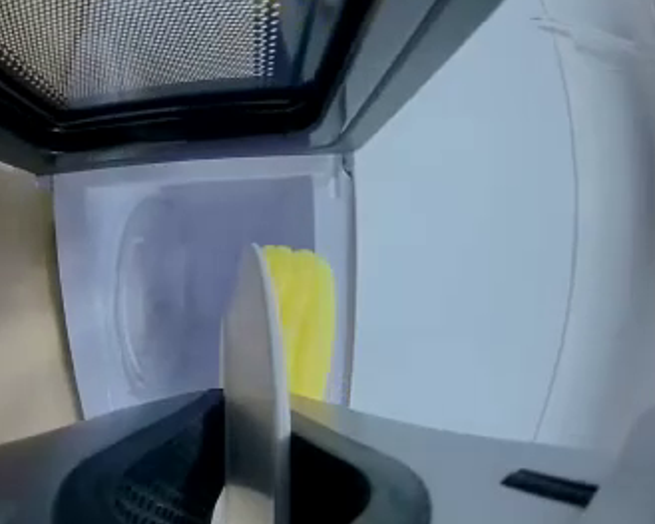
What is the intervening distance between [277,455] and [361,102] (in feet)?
0.462

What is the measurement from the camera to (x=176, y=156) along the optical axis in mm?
158

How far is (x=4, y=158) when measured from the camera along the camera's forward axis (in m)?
0.099

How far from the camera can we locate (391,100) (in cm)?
13.1

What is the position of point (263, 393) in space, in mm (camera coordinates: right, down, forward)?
(-17, 39, 84)

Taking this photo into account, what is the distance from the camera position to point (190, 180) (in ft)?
0.637

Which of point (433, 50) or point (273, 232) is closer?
point (433, 50)

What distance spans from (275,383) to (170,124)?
0.133m

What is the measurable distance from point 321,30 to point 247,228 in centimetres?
15.0

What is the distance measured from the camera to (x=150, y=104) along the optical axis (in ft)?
0.390

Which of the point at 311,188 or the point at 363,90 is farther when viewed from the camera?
the point at 311,188

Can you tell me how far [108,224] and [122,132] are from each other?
8.6 centimetres

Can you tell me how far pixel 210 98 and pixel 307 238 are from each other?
124 millimetres

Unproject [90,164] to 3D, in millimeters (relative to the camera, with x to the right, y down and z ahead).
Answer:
(-146, -63, 143)

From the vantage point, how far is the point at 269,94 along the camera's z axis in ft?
0.440

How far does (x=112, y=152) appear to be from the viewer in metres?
0.135

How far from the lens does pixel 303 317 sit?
0.437 feet

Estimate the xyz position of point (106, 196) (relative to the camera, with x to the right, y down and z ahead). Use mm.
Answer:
(-155, -47, 171)

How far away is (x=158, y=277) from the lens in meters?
0.208

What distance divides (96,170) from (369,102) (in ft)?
0.580

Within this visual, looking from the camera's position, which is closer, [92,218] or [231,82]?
[231,82]
